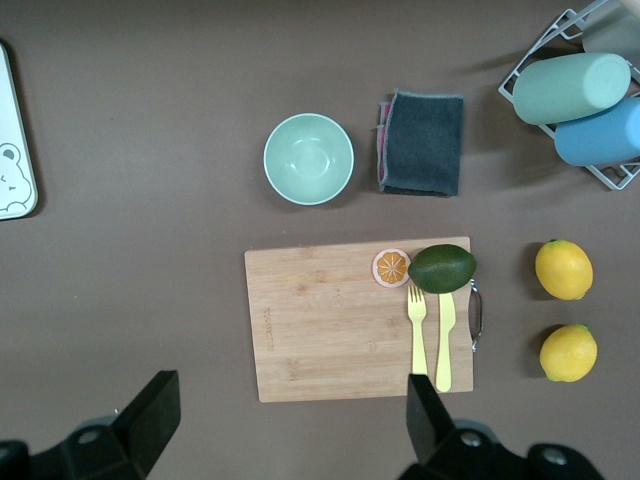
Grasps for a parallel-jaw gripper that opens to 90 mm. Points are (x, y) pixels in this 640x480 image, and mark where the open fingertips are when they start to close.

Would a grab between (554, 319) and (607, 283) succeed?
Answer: No

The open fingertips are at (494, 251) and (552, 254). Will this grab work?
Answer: No

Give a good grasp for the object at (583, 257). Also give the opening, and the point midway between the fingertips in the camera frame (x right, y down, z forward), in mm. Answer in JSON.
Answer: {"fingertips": [[558, 300], [565, 237]], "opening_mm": 90, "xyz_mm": [338, 38, 542]}

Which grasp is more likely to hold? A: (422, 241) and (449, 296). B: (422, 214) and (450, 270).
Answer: A

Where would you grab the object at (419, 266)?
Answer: [[418, 242], [453, 295]]

